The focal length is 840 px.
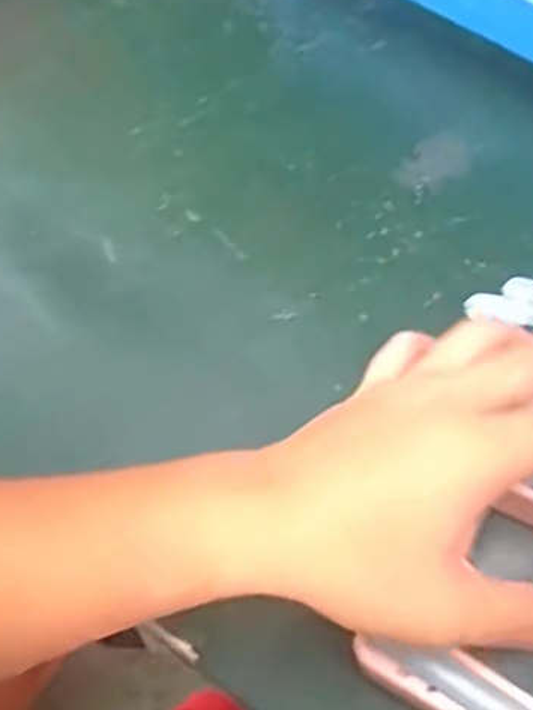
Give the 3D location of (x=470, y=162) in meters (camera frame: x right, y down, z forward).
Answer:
(0.121, -0.114, 0.488)

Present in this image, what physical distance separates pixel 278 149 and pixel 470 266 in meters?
0.135

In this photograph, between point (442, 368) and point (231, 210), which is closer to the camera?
point (442, 368)

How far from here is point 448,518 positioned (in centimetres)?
29.1

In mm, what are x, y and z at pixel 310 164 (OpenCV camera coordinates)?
(27, -112, 497)

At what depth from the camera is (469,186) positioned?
48.2cm

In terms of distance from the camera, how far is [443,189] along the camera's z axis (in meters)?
0.482

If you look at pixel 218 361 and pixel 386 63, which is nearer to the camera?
pixel 218 361

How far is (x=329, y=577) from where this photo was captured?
0.953ft

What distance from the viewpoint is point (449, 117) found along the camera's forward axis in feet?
1.644

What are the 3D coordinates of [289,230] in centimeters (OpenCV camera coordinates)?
(1.4, -7.0, 47.9)

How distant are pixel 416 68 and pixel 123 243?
20.9 centimetres

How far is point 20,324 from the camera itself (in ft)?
1.583

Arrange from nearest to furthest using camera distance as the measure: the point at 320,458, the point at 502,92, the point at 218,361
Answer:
the point at 320,458 → the point at 218,361 → the point at 502,92

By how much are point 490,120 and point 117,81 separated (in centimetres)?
22.7

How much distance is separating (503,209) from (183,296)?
187 mm

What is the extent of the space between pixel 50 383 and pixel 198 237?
0.369 ft

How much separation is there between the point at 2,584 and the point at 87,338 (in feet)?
0.637

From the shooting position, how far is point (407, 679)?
34.1cm

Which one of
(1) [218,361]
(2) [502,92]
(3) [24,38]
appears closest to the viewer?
(1) [218,361]

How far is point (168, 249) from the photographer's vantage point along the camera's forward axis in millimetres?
483

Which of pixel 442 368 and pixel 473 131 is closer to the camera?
pixel 442 368

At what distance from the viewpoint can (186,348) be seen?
461 mm
